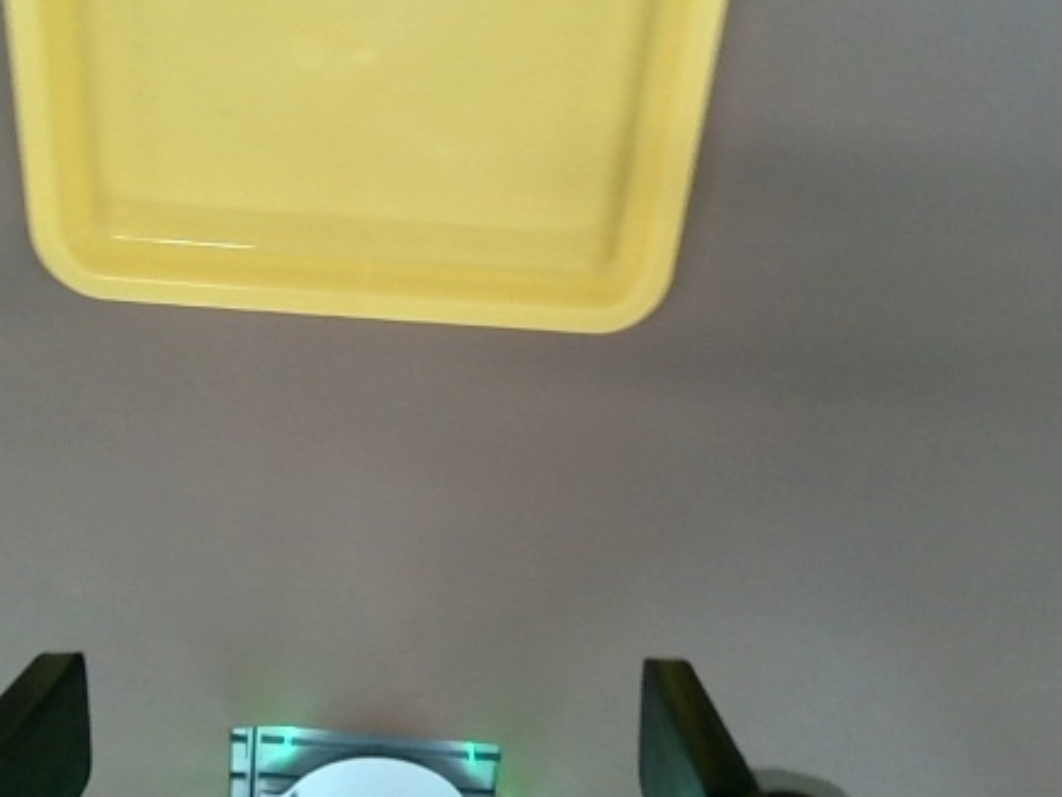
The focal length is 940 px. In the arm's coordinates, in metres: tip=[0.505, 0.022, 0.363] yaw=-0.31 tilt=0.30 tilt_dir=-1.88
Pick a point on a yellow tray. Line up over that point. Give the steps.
Yellow tray: at (365, 20)
Going straight down, the gripper lands at: (409, 172)
Gap right in the image ≈ -0.020 m
Gap up in the image ≈ 0.078 m
Image right, in the arm's axes = (cos(yaw), sin(yaw)) = (cos(-0.31), sin(-0.31)) = (0.952, -0.305)
Image up, in the arm's axes = (-sin(yaw), cos(yaw)) = (0.305, 0.952)
Move = gap right × image right + gap up × image up = -0.020 × (0.952, -0.305) + 0.078 × (0.305, 0.952) = (0.005, 0.080) m
Goal = tip + move = (0.505, 0.022) + (0.005, 0.080) = (0.510, 0.102) m
Distance to move = √(0.005² + 0.080²) = 0.080 m
Lined up before the move (within 0.02 m)? 0.080 ≥ 0.02, so no
